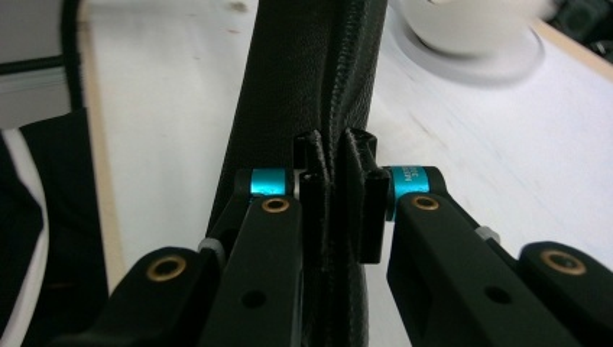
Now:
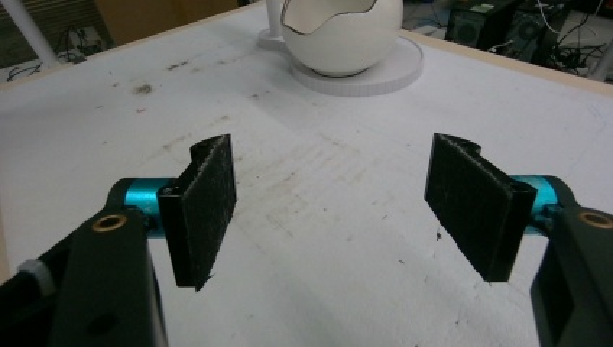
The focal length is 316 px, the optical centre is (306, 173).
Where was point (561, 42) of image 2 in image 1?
out of view
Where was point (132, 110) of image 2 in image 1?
[224, 28]
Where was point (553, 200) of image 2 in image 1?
on the gripper
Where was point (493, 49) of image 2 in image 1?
[602, 49]
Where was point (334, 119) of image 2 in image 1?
[428, 101]
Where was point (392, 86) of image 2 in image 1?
[498, 82]
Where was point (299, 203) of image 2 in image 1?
hidden
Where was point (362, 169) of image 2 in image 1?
[445, 166]
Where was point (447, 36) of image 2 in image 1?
[552, 18]
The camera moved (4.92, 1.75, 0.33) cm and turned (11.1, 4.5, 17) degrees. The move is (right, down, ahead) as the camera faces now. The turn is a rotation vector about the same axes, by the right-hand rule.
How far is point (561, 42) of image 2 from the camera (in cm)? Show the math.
In image 1: out of view, so can't triangulate
Estimated depth ≈ 157.8 cm
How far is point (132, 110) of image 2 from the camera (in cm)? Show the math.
In image 1: (224, 28)
Lens distortion: small
Without the rotation = (224, 28) rotated by (-11.1, -4.5, -17) degrees = (174, 125)
Parallax in x = 174 − 132 = 42 px
Pixels from centre = 174 − 306 = -132 px
Depth = (focal length × move right − pixels from centre × move ahead) / parallax = (316 × 4.92 − (-132) × 0.33) / 42 = (1554.72 − (-43.56)) / 42 = 1598.28 / 42 = 38.1 cm
